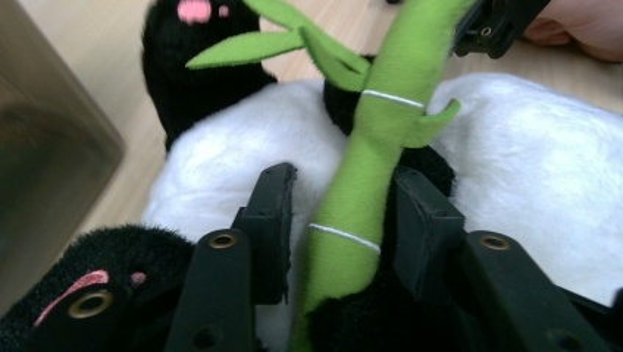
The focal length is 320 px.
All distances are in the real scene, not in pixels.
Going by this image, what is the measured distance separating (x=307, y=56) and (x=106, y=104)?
0.514ft

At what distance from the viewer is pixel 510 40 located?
0.593 feet

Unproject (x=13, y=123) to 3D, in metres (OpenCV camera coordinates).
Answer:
(-0.131, -0.023, 0.139)

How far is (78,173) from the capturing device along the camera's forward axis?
0.18 meters

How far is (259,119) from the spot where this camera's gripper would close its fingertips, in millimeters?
53

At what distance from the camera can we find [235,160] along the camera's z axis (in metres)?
0.12

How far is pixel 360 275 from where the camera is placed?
0.307ft

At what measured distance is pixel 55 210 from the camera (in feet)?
0.57

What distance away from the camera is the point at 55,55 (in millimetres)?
152

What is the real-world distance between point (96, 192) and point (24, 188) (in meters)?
0.05

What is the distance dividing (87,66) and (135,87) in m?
0.05

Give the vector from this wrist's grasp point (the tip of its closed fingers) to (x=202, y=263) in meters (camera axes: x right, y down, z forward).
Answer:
(-0.031, 0.009, -0.052)

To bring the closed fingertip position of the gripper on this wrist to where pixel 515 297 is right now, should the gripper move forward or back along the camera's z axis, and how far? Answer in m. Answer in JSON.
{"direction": "back", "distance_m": 0.063}

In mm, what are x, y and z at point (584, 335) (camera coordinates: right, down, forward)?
(38, 22, 44)

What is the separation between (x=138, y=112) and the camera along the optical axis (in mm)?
232

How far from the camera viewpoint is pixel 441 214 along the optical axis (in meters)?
0.07

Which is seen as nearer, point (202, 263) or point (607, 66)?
point (202, 263)

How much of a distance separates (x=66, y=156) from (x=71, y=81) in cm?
4.0

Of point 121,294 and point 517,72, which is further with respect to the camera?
point 517,72

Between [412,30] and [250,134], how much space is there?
0.247 ft

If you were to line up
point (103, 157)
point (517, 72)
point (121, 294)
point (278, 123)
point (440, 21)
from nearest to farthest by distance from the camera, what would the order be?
1. point (121, 294)
2. point (440, 21)
3. point (278, 123)
4. point (103, 157)
5. point (517, 72)

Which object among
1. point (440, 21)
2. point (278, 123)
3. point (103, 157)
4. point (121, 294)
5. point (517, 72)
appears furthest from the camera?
point (517, 72)

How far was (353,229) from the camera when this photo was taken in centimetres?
9.7

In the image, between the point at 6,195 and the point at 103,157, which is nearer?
the point at 6,195

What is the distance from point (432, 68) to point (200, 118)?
10.0 cm

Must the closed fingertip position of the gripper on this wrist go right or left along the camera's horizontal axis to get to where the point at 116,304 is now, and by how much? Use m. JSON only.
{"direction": "left", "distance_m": 0.043}

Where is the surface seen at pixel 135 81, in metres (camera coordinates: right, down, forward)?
(-0.136, -0.074, 0.245)
